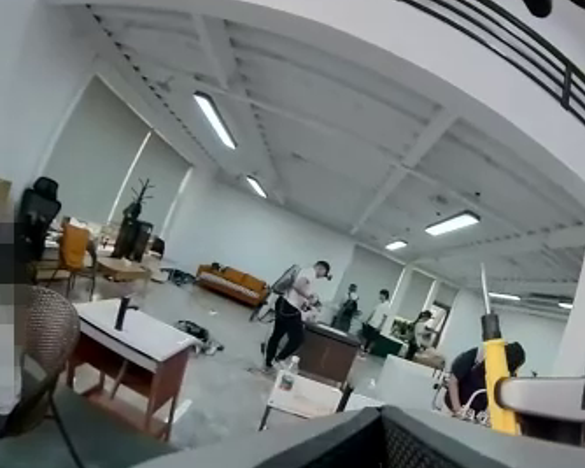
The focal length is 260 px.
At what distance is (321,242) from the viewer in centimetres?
500.5

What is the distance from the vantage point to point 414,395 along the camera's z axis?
10.311ft

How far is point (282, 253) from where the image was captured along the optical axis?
16.492ft

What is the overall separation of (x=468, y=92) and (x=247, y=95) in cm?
239.7

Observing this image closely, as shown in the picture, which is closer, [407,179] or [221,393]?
[221,393]

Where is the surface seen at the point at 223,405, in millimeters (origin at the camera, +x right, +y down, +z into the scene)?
(-711, 1494, 2175)

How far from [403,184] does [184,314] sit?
3.756 meters

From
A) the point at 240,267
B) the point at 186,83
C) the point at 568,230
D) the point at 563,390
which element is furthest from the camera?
the point at 240,267

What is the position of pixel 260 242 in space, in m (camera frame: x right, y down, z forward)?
(-0.597, 0.157, 5.091)

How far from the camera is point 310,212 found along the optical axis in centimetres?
506.8

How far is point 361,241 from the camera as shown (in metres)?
4.729

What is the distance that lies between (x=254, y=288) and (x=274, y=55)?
3.735 m

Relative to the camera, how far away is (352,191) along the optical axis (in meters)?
4.273

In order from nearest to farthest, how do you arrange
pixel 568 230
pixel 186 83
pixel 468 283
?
pixel 568 230 → pixel 186 83 → pixel 468 283

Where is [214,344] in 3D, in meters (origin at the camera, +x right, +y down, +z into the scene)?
(-1.080, 1.399, 3.420)

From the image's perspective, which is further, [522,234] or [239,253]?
[239,253]

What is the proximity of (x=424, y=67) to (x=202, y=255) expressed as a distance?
186.30 inches

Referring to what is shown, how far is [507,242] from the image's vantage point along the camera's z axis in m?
2.867

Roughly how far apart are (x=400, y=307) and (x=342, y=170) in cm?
250.1

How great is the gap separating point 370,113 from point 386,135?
0.310m

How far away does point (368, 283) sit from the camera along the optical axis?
178.53 inches

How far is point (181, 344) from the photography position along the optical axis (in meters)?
1.477

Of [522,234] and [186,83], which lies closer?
[522,234]
